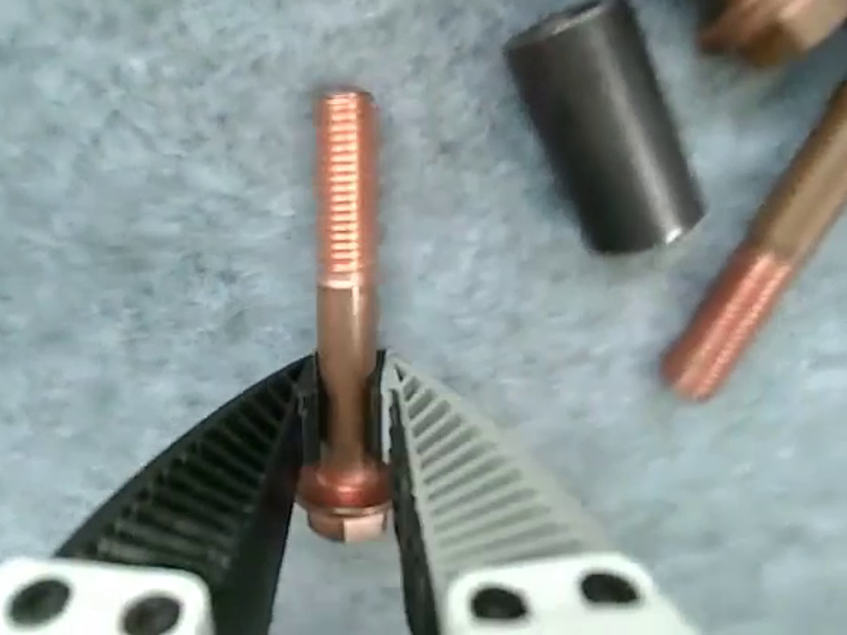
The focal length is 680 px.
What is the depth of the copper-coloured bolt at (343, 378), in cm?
11.5
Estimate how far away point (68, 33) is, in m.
0.10
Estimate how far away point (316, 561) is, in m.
0.14
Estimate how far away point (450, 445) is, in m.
0.10
